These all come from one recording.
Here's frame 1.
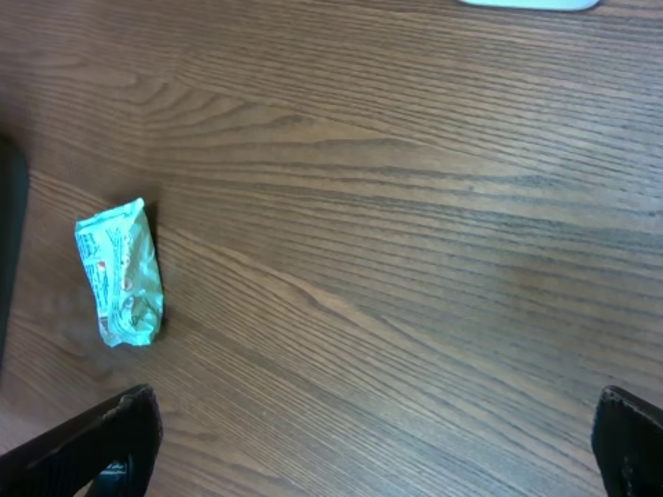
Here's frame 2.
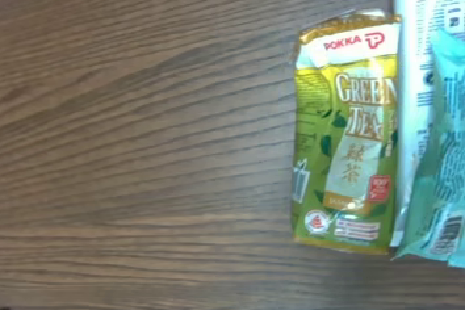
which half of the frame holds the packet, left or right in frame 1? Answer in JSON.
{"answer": "left"}
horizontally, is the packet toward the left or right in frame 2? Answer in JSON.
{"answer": "right"}
